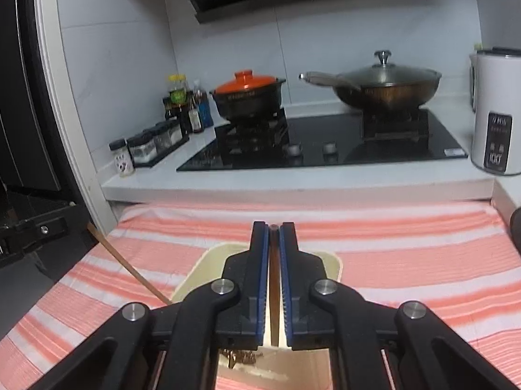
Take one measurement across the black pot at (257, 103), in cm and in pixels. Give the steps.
True size ≈ 19.9 cm
Edges: (217, 108), (281, 96)
Size in the image = sqrt((281 - 217)^2 + (108 - 96)^2) = 65 px
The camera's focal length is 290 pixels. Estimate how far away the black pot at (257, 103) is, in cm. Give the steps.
Distance = focal length * true size / size in the image = 290 * 19.9 / 65 = 88.8 cm
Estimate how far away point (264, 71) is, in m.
1.117
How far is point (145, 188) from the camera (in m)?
0.711
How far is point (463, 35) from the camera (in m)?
0.828
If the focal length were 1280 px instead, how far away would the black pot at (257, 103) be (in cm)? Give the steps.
Distance = focal length * true size / size in the image = 1280 * 19.9 / 65 = 391.9 cm
